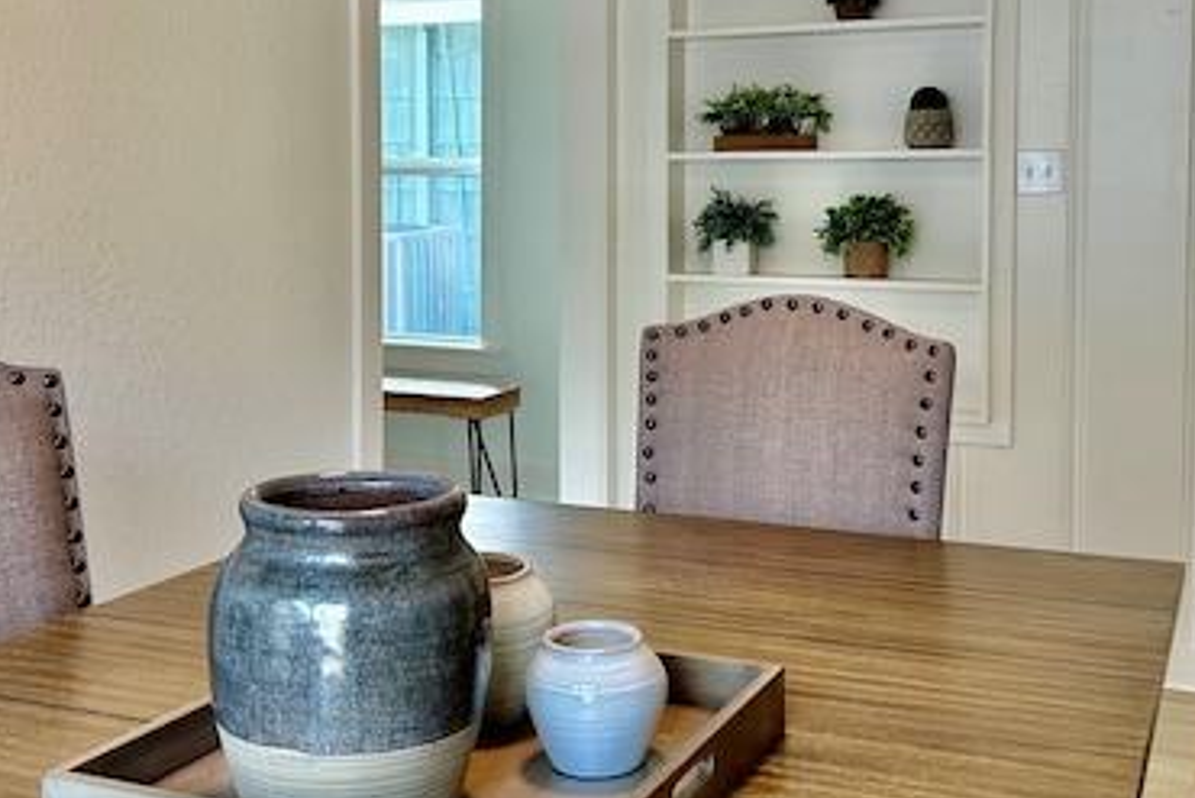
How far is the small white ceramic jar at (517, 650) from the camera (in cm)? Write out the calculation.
Opposite edges: (514, 553), (516, 727)
Physical size ~ 12.6 cm
Size in the image = sqrt((516 - 514)**2 + (727 - 553)**2) = 174 px
Focal length ~ 1460 px
Distance from the camera = focal length * physical size / size in the image = 1460 * 12.6 / 174 = 105.7 cm
